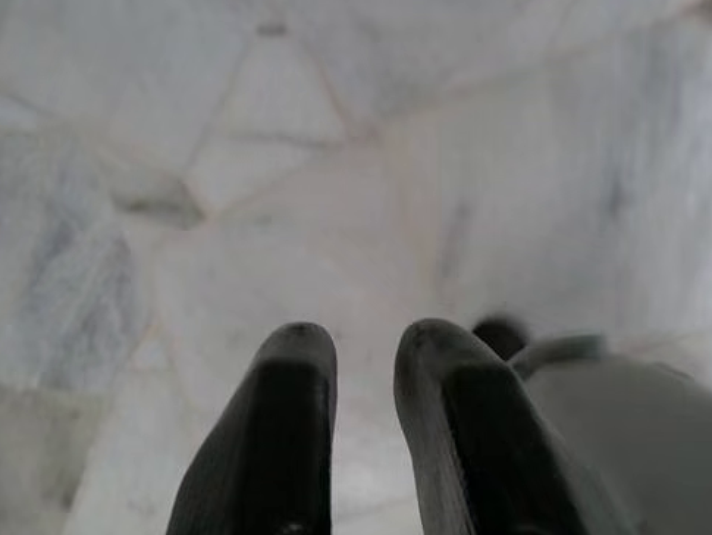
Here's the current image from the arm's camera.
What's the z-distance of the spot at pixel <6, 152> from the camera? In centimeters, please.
About 77.8cm

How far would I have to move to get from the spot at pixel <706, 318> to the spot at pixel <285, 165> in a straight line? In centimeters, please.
About 49.1cm

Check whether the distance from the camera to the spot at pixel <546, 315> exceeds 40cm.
Yes

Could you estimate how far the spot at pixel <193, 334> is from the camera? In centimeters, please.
About 71.6cm

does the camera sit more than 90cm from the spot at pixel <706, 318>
No

